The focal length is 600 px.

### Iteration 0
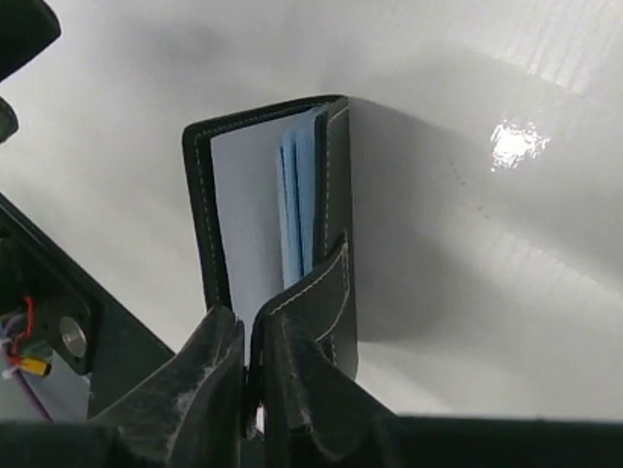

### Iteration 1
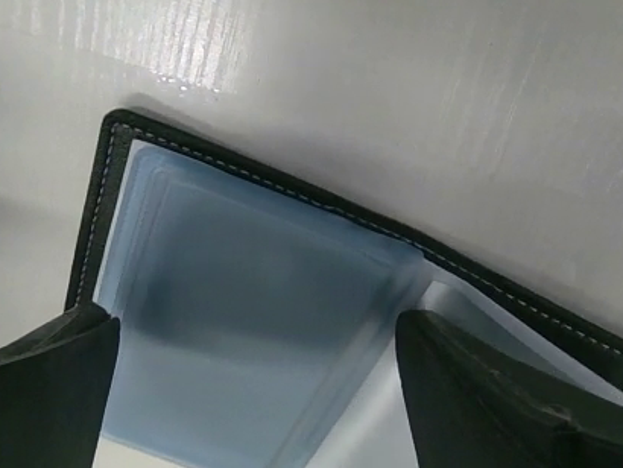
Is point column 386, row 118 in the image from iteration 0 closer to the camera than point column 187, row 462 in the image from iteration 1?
No

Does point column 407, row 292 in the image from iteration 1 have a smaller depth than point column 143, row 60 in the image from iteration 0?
Yes

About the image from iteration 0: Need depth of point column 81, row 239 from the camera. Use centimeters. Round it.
37 cm

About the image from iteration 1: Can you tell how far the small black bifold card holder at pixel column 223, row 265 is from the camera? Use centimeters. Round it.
15 cm

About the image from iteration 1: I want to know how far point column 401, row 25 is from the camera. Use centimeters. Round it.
13 cm

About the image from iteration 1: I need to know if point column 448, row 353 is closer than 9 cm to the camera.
No

